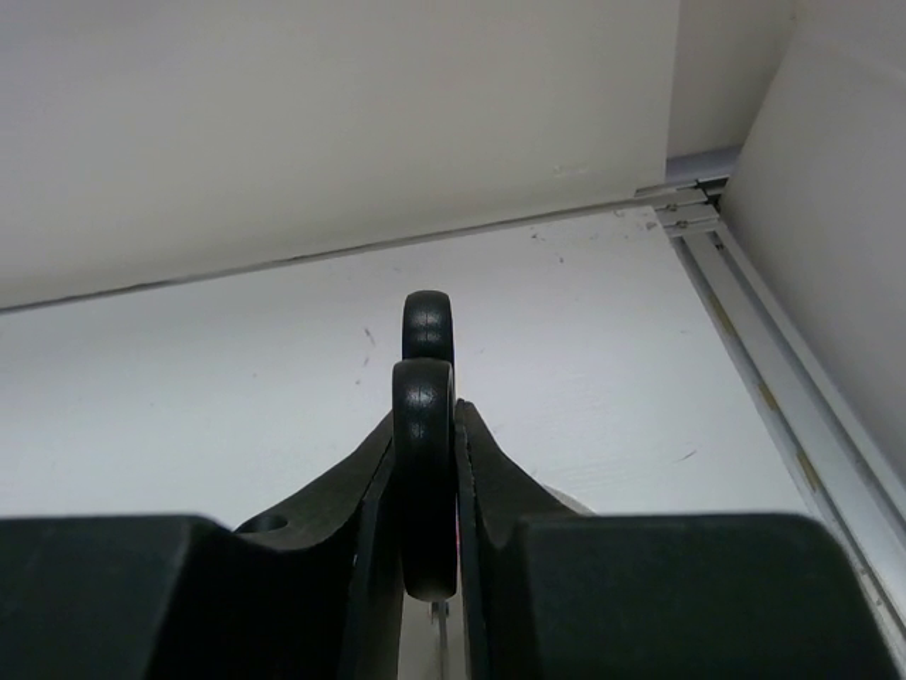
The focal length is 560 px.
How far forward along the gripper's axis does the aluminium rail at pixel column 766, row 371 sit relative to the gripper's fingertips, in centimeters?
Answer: Approximately 14.6cm
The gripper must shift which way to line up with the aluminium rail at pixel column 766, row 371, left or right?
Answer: Right
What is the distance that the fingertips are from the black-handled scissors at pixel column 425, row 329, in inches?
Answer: Approximately 1.7in
